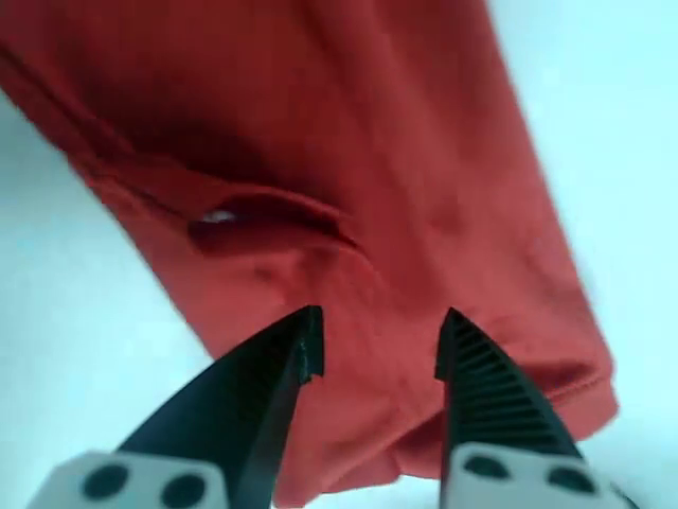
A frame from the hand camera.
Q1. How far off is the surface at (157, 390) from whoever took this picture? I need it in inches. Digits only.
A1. 7.2

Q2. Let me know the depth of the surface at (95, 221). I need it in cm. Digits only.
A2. 15.6

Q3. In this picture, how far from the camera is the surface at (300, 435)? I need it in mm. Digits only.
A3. 192

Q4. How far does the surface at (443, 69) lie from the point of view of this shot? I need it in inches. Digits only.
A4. 5.6

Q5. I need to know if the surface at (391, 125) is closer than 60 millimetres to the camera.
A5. No

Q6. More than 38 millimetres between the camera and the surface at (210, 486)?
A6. Yes

